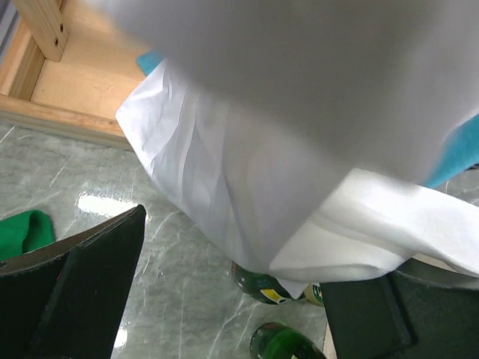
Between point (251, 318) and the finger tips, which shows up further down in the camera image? point (251, 318)
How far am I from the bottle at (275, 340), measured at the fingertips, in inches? 10.0 in
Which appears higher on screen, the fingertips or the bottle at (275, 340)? the fingertips
